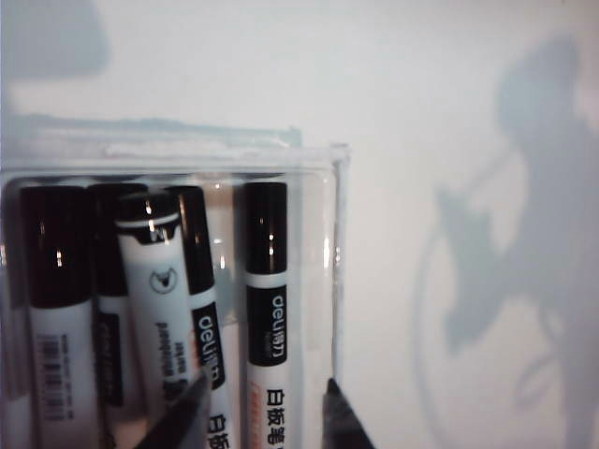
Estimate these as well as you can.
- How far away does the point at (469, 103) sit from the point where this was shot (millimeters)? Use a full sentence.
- Looking through the camera, the point at (469, 103) is about 220 mm away.
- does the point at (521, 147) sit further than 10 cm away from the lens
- Yes.
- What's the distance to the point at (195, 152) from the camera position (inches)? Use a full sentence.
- Along the camera's viewing axis, the point at (195, 152) is 5.4 in out.
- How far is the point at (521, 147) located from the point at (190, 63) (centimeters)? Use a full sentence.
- From the point at (521, 147) to the point at (190, 63) it is 19.9 cm.
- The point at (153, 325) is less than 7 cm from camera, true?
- No.
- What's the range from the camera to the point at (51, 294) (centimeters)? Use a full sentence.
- The camera is separated from the point at (51, 294) by 11.0 cm.
